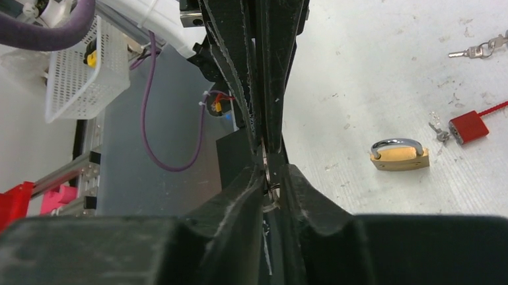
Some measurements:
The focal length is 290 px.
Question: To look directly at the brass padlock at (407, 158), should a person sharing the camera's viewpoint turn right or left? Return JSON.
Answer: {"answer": "right"}

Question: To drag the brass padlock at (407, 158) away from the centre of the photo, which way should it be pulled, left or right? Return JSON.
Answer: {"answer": "right"}

